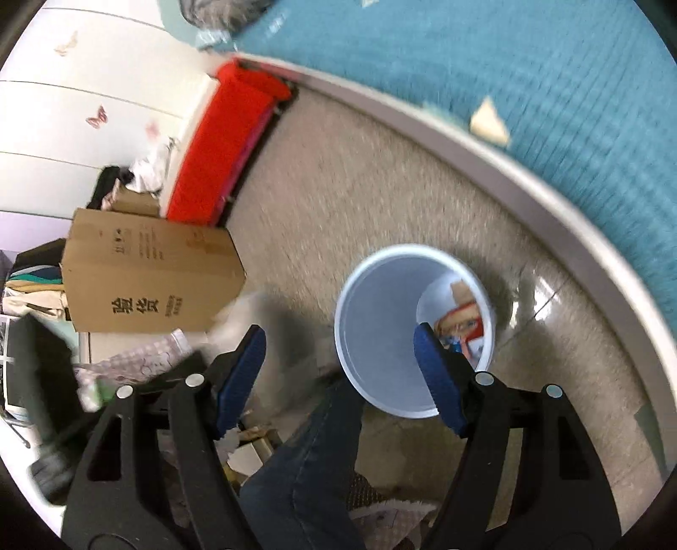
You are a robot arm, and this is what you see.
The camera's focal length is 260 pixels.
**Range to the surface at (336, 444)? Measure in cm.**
approximately 36.5 cm

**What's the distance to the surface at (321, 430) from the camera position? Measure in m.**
approximately 0.392 m

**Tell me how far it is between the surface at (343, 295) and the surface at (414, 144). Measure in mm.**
approximately 474 mm

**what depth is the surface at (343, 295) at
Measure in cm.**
approximately 41.5 cm

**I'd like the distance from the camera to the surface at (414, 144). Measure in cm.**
approximately 63.6 cm

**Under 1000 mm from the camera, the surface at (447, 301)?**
yes

